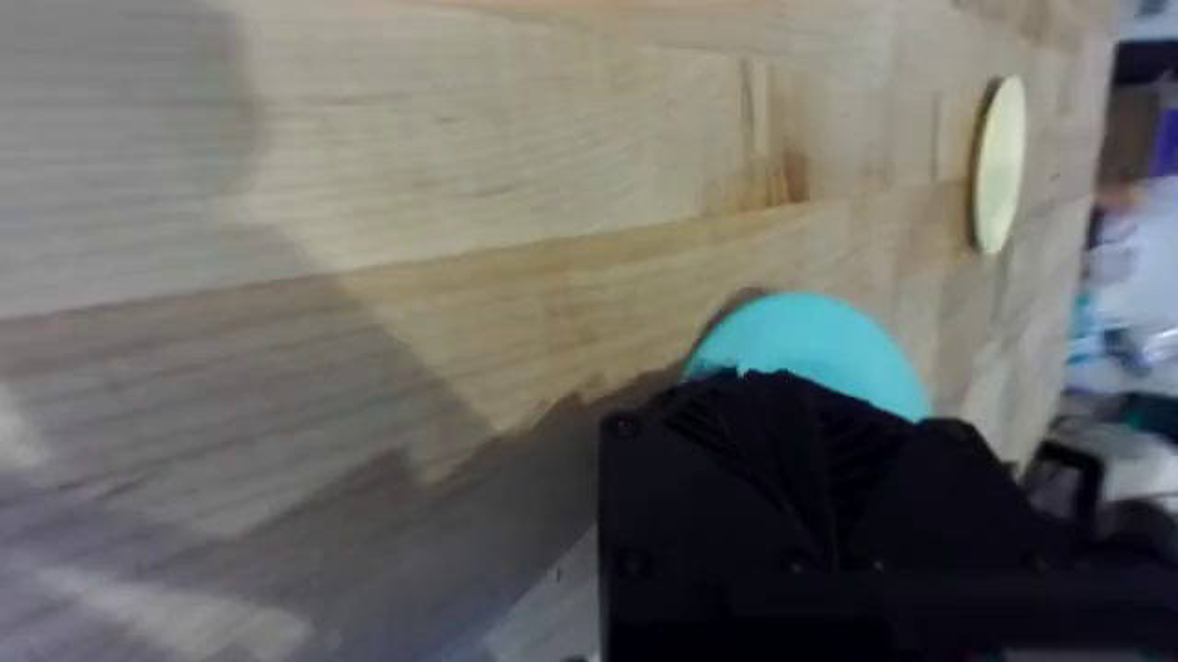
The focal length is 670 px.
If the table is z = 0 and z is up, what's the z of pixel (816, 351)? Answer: 3.0 centimetres
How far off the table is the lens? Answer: 10.8 centimetres
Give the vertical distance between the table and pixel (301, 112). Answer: 0.0 centimetres
